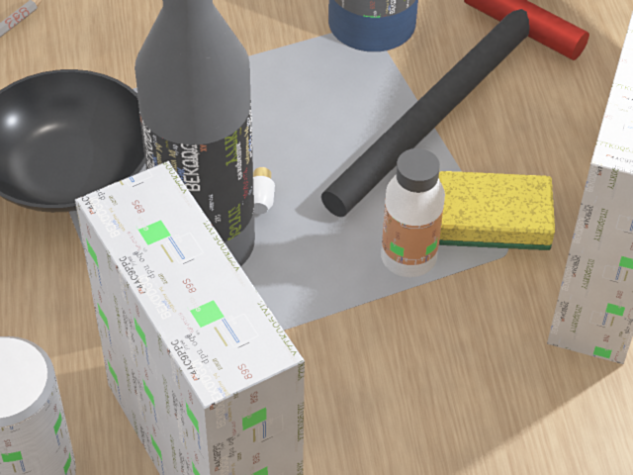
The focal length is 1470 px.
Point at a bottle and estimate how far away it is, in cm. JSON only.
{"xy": [412, 215], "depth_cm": 104.3}
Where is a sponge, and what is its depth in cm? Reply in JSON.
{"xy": [497, 211], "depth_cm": 111.0}
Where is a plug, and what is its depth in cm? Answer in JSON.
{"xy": [263, 190], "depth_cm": 112.4}
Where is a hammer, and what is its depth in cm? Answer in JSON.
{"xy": [453, 92], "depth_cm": 118.7}
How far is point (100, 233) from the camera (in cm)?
86.0
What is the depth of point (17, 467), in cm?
91.9
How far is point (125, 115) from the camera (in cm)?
117.0
